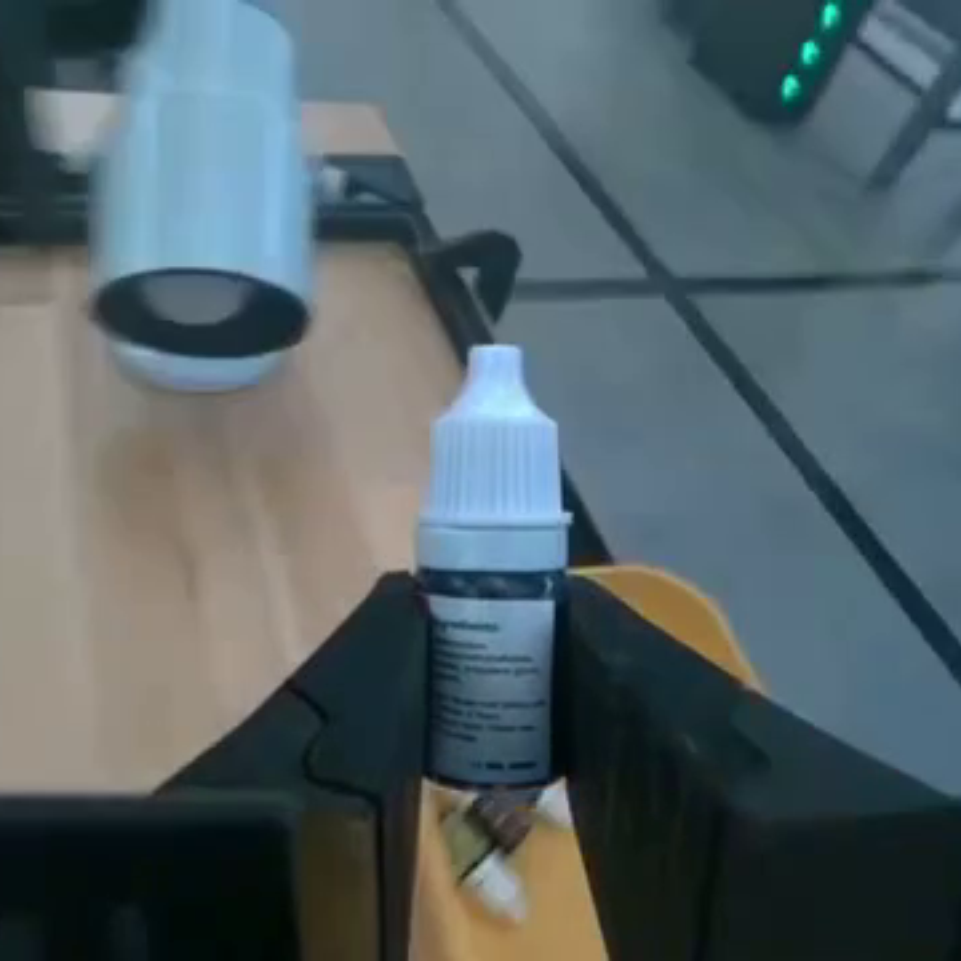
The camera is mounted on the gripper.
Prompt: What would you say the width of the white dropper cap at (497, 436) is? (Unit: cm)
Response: 1.4cm

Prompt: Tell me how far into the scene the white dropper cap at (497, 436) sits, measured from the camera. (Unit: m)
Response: 0.097m

